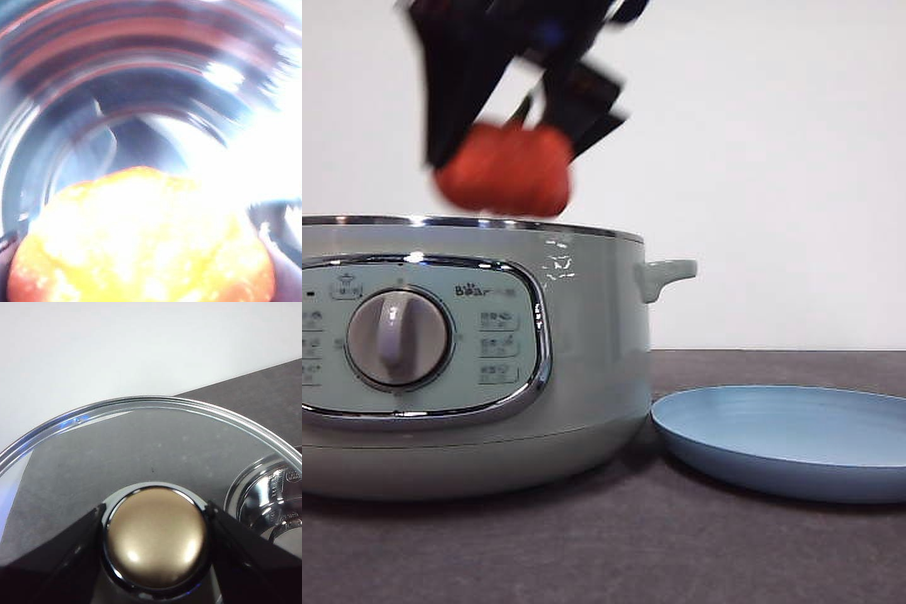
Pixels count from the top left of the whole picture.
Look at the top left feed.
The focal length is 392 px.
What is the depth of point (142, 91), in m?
0.270
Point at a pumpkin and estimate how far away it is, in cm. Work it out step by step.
Position in the image: (141, 274)
Endpoints: (10, 271), (272, 271)
Size in the image = 272 − 10 = 262 px
Physical size ≈ 7.2 cm
Depth = focal length × physical size / size in the image = 392 × 7.2 / 262 = 10.8 cm
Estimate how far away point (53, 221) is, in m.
0.107
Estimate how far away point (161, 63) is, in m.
0.256
